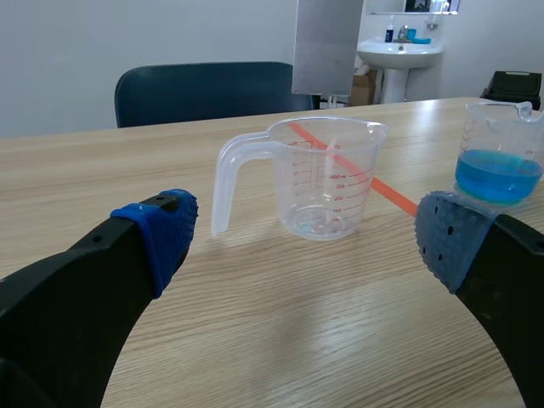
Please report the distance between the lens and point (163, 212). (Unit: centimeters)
10.1
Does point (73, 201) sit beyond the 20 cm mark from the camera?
Yep.
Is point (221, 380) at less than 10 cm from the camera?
Nope.
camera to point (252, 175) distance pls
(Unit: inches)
16.1
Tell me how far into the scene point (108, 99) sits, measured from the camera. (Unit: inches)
35.0
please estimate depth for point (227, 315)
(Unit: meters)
0.218
